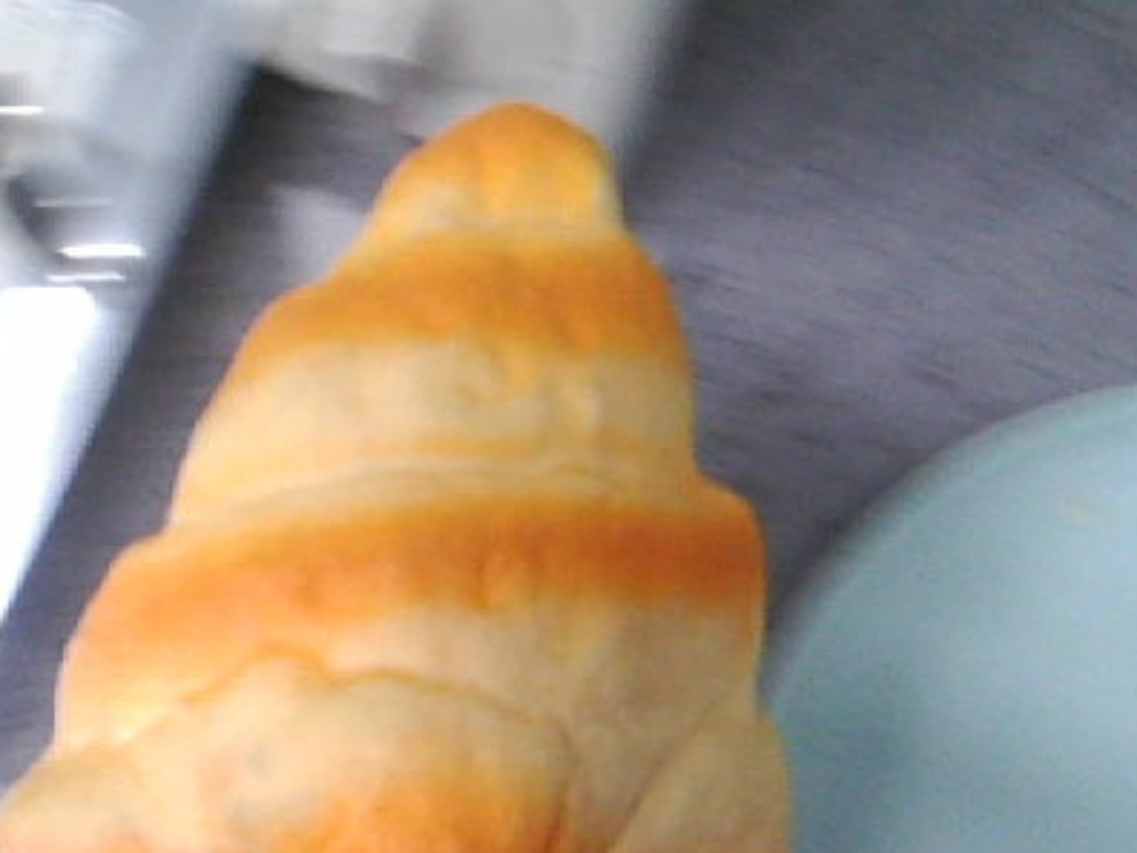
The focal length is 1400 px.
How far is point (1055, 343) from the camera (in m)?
0.29
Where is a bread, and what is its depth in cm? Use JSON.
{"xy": [417, 682], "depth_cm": 10.3}
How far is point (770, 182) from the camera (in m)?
0.29
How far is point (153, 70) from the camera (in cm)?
25.0
